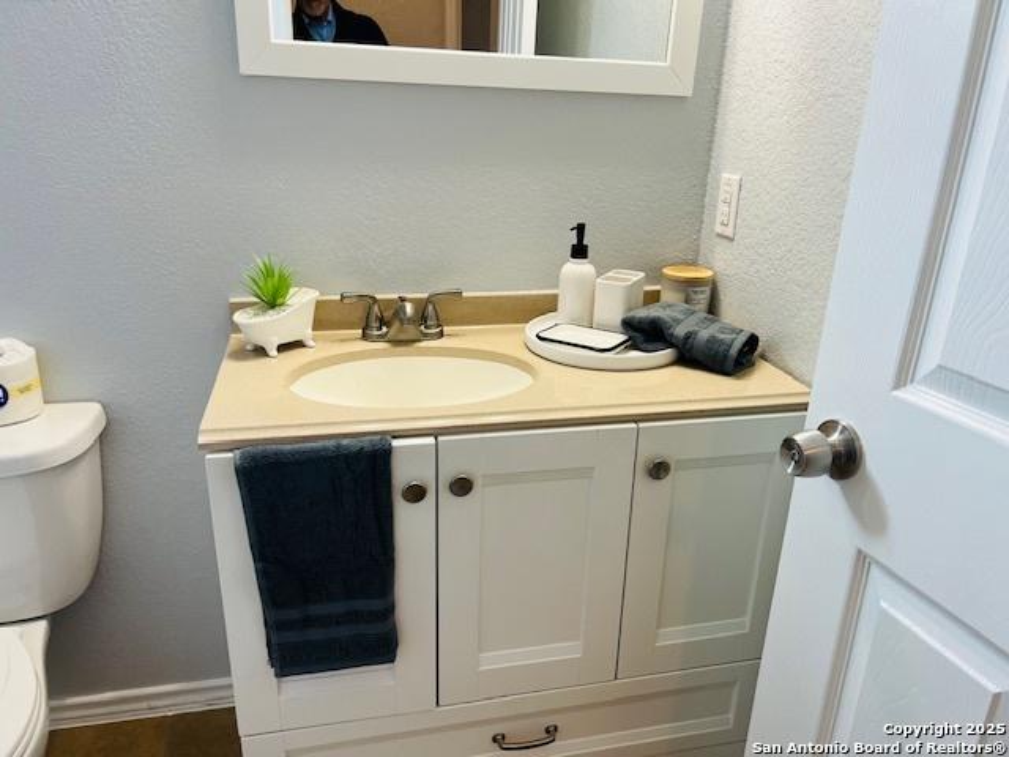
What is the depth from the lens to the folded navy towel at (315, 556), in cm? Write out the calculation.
Opposite edges: (314, 442), (314, 674)
Real size across the view ≈ 33.7 cm
Size in pixels = 674 − 442 = 232 px
Focal length ≈ 730 px
Distance = focal length × real size ÷ size in pixels = 730 × 33.7 ÷ 232 = 106.0 cm
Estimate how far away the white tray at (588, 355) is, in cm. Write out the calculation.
Opposite edges: (528, 322), (668, 365)
Real size across the view ≈ 26.0 cm
Size in pixels = √((668 − 528)² + (365 − 322)²) = 146 px
Distance = focal length × real size ÷ size in pixels = 730 × 26.0 ÷ 146 = 130.0 cm
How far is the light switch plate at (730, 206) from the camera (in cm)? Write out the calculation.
Opposite edges: (732, 173), (723, 238)
Real size across the view ≈ 12.9 cm
Size in pixels = √((732 − 723)² + (238 − 173)²) = 66 px
Distance = focal length × real size ÷ size in pixels = 730 × 12.9 ÷ 66 = 142.7 cm
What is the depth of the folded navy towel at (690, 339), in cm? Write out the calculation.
Opposite edges: (625, 315), (757, 356)
Real size across the view ≈ 24.5 cm
Size in pixels = √((757 − 625)² + (356 − 315)²) = 138 px
Distance = focal length × real size ÷ size in pixels = 730 × 24.5 ÷ 138 = 129.6 cm
